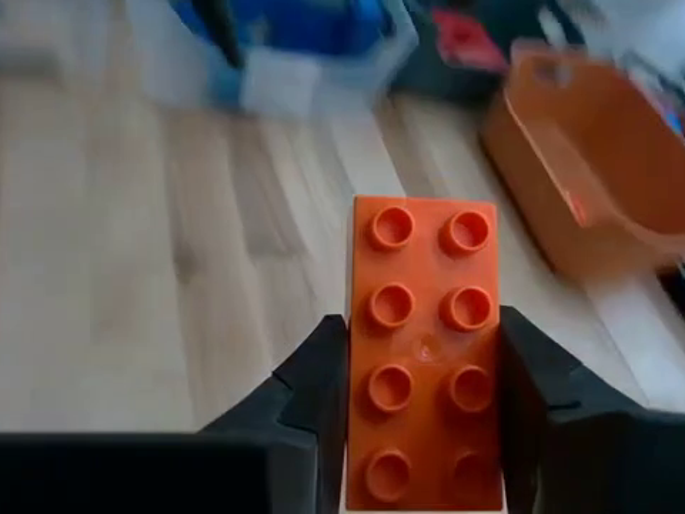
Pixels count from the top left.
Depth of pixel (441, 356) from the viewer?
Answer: 9.0 cm
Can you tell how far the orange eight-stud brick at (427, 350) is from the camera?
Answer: 9.1 cm
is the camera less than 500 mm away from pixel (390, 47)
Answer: yes
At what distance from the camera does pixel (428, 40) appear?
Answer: 38.1 cm
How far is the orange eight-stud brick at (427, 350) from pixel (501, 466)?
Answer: 2.7 cm
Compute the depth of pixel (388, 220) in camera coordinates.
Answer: 9.8 cm
